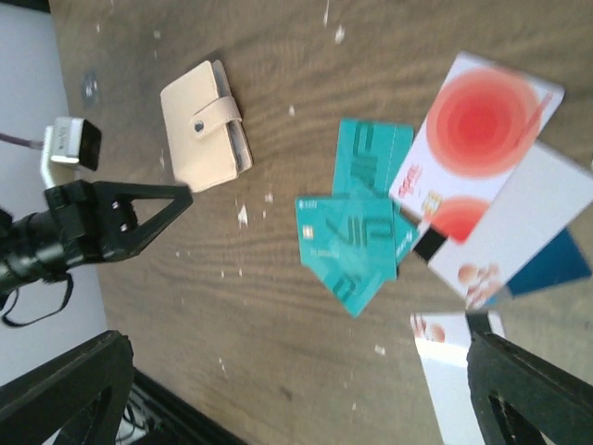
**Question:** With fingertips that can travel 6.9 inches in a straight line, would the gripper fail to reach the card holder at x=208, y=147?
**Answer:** yes

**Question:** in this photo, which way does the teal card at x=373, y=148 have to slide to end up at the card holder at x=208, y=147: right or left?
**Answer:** left

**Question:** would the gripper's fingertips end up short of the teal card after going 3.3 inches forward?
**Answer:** yes

